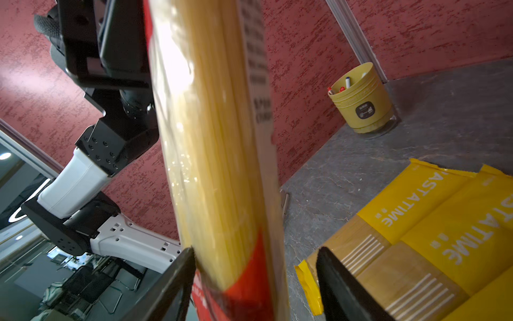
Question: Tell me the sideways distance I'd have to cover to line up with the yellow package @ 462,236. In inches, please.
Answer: right 9.9

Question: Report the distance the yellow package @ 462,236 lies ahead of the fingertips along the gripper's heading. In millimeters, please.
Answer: 93

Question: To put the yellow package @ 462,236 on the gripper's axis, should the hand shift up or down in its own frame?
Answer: down

